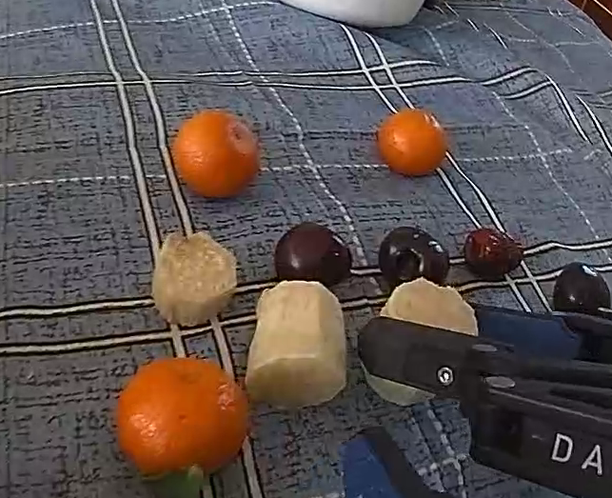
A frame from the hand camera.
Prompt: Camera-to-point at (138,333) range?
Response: about 194mm

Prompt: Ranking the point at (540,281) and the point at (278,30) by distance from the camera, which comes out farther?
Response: the point at (278,30)

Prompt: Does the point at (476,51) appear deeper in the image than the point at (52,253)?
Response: yep

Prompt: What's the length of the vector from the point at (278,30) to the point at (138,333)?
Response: about 241mm

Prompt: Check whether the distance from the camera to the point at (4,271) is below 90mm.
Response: nope

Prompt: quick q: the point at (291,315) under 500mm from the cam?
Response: yep

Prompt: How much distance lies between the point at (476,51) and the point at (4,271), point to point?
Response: about 354mm

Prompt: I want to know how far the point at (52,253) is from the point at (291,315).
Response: about 97mm

